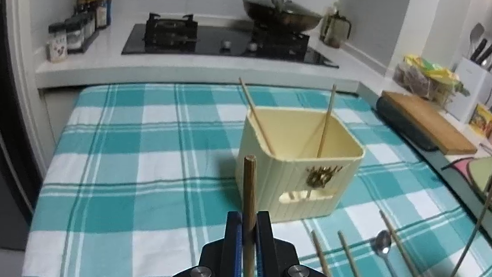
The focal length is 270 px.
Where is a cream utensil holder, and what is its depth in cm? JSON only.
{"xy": [298, 163], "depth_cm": 32.3}
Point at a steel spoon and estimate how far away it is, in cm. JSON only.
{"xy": [385, 251], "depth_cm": 36.2}
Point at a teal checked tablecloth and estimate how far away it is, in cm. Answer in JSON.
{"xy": [143, 176], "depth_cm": 41.8}
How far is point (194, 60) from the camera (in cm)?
71.2
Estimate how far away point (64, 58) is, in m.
0.605
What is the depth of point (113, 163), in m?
0.428
